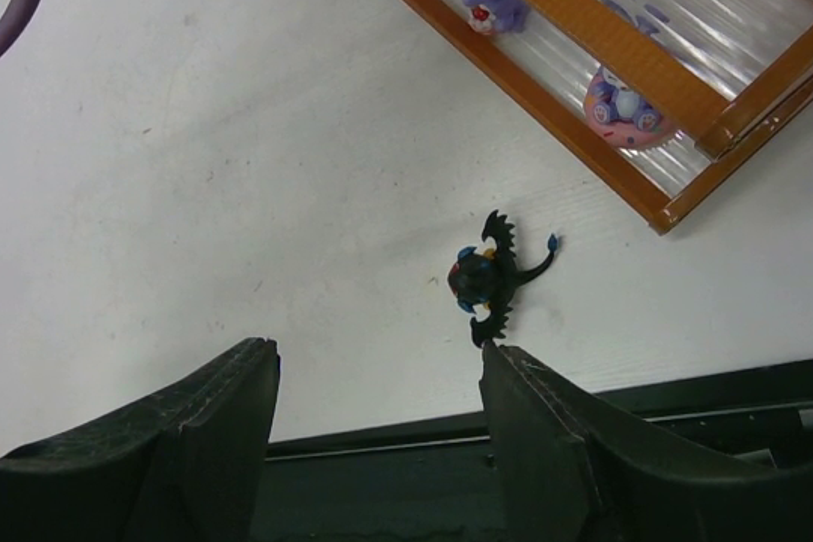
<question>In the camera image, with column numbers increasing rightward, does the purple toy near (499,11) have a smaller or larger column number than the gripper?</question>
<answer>larger</answer>
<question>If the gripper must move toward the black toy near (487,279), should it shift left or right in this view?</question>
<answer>right</answer>
